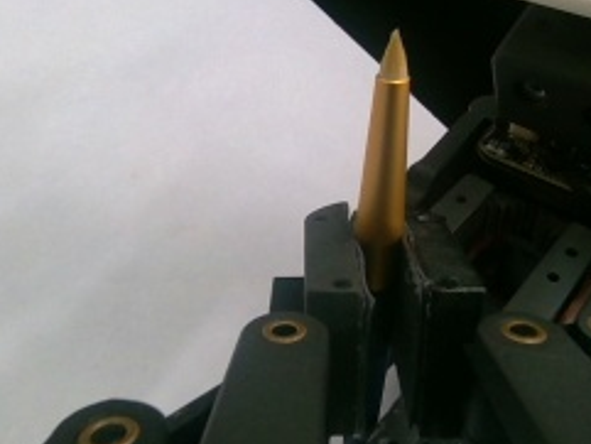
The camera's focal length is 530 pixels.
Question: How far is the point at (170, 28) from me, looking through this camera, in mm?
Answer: 344 millimetres.

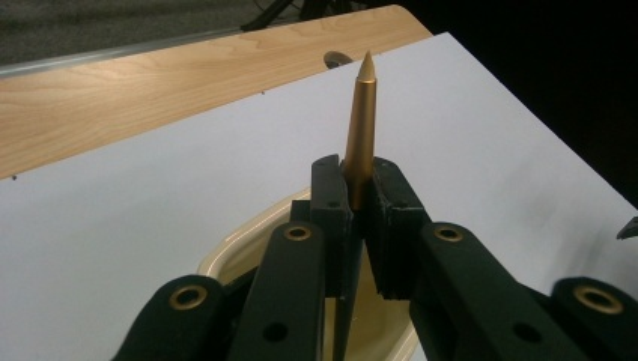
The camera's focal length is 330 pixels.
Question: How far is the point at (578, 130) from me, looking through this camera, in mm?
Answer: 693 millimetres.

